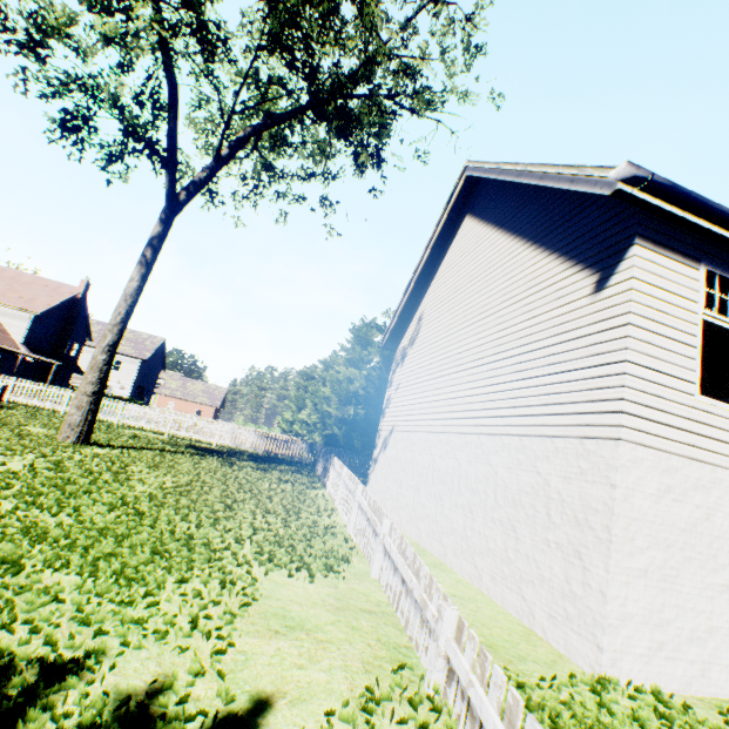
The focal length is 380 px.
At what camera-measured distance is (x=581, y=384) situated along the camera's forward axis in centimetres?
534

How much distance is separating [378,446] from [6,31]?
16.6m

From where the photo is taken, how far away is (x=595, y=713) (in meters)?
3.35

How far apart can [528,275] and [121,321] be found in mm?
12132

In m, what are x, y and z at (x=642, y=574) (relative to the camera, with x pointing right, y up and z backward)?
(3.24, -2.45, -4.32)

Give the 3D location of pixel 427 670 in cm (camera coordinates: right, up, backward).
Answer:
(55, -264, -321)

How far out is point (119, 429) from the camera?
60.8 feet

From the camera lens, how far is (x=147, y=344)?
54836 mm

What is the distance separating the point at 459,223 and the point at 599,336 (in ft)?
25.2

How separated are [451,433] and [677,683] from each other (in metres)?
5.11

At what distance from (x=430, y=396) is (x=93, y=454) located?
949 centimetres

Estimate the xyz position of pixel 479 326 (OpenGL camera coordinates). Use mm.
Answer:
(2680, 867, -8723)

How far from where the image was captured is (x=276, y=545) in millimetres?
6150

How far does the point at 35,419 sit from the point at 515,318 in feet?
57.2

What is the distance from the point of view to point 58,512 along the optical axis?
5.22 meters

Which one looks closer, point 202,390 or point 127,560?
point 127,560

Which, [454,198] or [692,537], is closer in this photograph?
[692,537]

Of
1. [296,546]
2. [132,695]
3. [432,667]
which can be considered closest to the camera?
[132,695]

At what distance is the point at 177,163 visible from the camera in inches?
523

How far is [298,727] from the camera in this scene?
2583mm

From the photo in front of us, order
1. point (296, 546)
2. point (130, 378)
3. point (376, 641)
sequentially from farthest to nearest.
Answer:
point (130, 378), point (296, 546), point (376, 641)

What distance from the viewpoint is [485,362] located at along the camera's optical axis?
26.4 ft

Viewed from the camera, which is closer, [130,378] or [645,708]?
[645,708]
